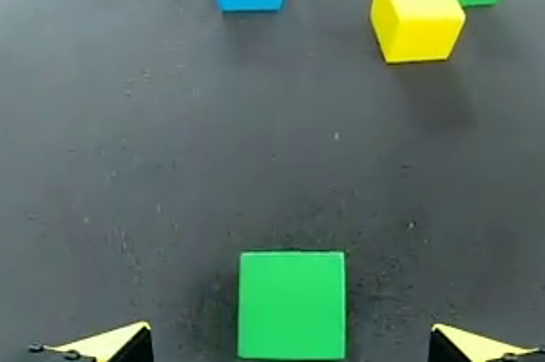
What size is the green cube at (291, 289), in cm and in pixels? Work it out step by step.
Physical span ≈ 3.2 cm
Edge pixels: (291, 252), (291, 359)
Span in pixels = 359 - 252 = 107 px
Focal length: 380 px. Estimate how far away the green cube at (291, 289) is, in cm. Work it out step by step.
Distance = focal length * physical span / span in pixels = 380 * 3.2 / 107 = 11.4 cm
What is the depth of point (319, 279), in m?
0.11
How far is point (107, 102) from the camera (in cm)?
16.3
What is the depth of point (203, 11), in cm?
17.7
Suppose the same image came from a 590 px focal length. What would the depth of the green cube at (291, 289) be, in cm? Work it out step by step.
Distance = focal length * physical span / span in pixels = 590 * 3.2 / 107 = 17.6 cm
